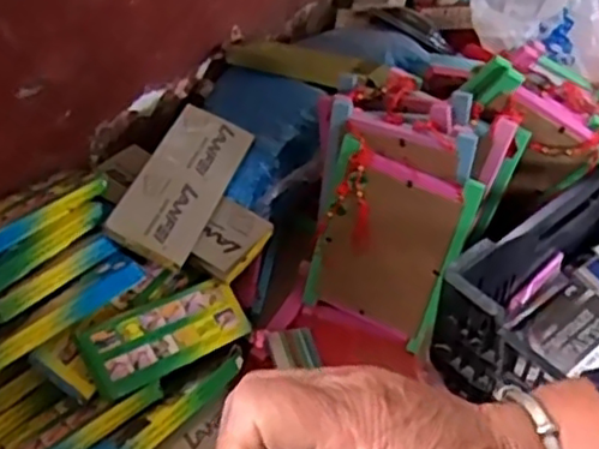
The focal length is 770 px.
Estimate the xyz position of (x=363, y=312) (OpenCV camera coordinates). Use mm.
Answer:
(75, 104, 904)

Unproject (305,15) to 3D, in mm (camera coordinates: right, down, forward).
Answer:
(10, -338, 1236)

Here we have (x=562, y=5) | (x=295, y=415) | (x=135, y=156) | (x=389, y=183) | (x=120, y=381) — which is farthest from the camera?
(x=562, y=5)

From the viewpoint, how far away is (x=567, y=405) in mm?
279

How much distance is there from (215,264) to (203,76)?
31.9 centimetres

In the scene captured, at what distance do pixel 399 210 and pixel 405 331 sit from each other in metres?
0.16

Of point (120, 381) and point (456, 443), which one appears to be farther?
point (120, 381)

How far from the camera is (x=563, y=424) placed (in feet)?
0.90

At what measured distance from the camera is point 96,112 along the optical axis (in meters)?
0.88

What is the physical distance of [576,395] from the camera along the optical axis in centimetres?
28.3

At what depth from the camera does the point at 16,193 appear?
31.41 inches

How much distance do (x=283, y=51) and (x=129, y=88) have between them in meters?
0.22

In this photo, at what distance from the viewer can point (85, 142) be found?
0.88m

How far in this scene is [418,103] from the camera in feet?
2.77

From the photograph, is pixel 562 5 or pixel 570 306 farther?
pixel 562 5

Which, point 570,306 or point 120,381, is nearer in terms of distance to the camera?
point 120,381

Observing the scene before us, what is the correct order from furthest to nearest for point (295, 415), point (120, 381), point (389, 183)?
point (389, 183), point (120, 381), point (295, 415)

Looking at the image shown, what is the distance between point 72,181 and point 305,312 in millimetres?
313

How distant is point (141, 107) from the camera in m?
0.95

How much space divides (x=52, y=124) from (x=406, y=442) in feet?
2.20

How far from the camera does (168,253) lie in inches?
31.28

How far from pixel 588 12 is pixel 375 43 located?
324mm

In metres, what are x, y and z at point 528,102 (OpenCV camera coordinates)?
(0.245, -0.130, 0.817)
